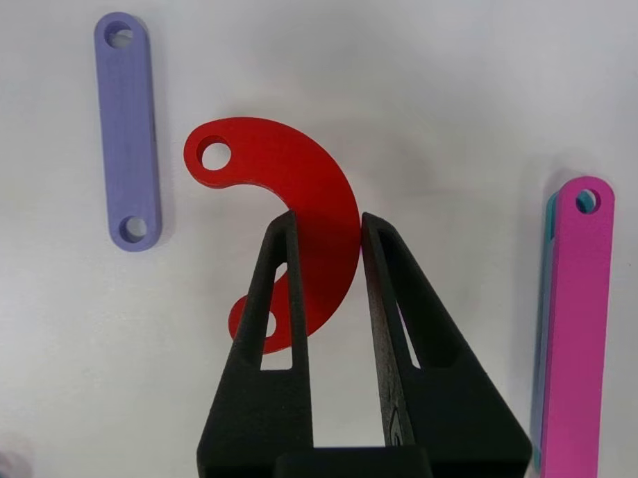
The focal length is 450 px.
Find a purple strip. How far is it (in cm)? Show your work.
Location: (126, 131)
Edge pixels: (100, 133), (155, 129)
Apparent size = √((155 - 100)² + (133 - 129)²) = 55 px
True size ≈ 2.0 cm
Depth = focal length · true size / apparent size = 450 · 2.0 / 55 = 16.4 cm
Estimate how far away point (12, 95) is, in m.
0.171
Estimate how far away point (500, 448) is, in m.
0.067
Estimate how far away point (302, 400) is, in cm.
7.5
